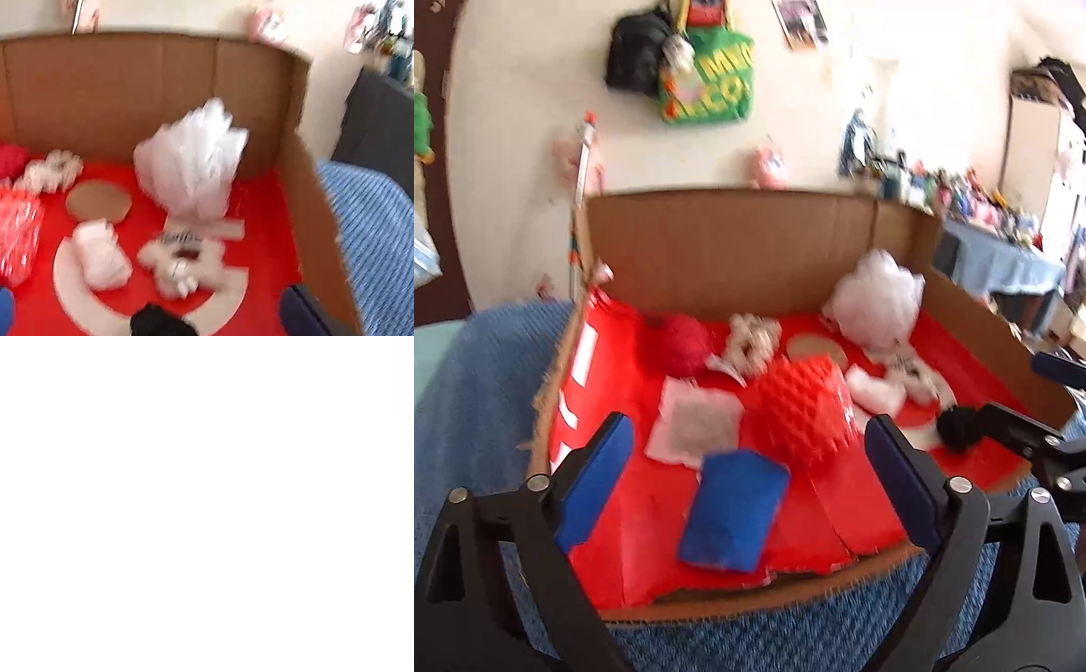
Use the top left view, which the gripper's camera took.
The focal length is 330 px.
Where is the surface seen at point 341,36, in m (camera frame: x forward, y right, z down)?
(1.170, 0.569, -0.537)

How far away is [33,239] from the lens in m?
0.184

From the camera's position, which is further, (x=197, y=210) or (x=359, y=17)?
(x=359, y=17)

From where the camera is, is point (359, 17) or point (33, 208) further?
point (359, 17)

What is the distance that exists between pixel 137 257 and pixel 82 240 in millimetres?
41

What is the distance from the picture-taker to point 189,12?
114.8 cm

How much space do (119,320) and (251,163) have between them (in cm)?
19.5

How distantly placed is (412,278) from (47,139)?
0.384 meters

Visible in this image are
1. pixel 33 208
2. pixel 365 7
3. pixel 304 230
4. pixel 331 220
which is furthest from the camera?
pixel 365 7

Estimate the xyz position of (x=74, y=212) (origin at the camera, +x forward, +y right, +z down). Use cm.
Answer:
(24.2, -10.5, 3.6)

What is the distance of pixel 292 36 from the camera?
1.185 metres

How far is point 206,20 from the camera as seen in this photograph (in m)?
1.163

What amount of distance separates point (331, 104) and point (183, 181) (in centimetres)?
125.4

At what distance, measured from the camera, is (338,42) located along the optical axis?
3.883ft

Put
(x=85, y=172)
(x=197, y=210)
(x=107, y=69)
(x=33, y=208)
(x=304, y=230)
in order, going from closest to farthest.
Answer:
1. (x=33, y=208)
2. (x=304, y=230)
3. (x=197, y=210)
4. (x=107, y=69)
5. (x=85, y=172)

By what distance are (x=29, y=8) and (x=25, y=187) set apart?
127.7cm

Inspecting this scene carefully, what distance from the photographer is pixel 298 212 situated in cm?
22.3

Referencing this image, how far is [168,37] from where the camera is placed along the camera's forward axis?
262 mm

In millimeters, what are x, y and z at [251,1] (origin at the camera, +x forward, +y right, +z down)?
(1120, 193, -640)

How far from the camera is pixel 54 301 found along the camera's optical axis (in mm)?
173

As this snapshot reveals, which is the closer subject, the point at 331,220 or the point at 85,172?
the point at 331,220

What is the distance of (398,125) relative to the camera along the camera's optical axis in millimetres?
910

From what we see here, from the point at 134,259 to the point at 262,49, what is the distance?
0.649 ft
